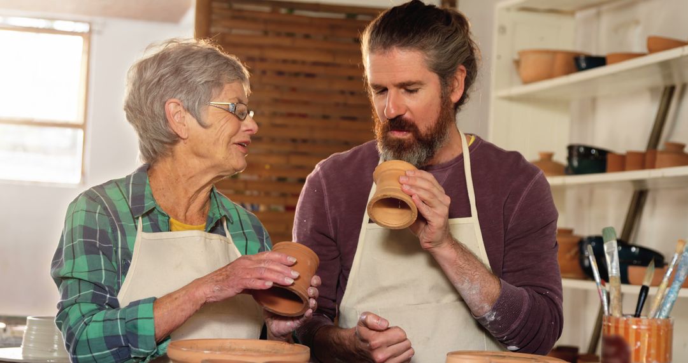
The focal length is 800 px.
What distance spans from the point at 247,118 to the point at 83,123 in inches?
243

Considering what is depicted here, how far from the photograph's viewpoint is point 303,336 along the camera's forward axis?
2.05m

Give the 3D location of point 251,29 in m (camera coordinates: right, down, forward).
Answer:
(-0.49, -0.81, 4.29)

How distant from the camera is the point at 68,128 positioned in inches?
309

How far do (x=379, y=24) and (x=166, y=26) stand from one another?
610 cm

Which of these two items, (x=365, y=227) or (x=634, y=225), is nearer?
(x=365, y=227)

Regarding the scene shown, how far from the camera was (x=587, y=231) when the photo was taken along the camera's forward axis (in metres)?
3.68

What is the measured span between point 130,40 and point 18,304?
2.70m

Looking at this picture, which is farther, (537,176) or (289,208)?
(289,208)

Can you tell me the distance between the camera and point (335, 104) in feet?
14.4

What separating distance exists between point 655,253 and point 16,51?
6.74 m

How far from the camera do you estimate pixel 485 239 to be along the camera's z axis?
2037mm

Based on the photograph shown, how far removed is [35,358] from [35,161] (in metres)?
6.29

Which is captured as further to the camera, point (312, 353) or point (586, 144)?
point (586, 144)

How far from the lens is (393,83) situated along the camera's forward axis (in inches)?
78.0

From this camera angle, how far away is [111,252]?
1803 mm

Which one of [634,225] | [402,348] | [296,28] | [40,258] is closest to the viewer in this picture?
[402,348]

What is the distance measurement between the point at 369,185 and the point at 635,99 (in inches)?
69.0

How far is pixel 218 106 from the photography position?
200 cm

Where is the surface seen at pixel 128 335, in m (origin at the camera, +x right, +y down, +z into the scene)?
(-0.45, 0.32, 1.66)

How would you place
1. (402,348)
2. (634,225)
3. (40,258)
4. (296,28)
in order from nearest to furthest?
(402,348) < (634,225) < (296,28) < (40,258)

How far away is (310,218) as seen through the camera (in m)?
2.13

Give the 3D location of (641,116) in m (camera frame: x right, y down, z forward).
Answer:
(1.24, -0.27, 3.34)
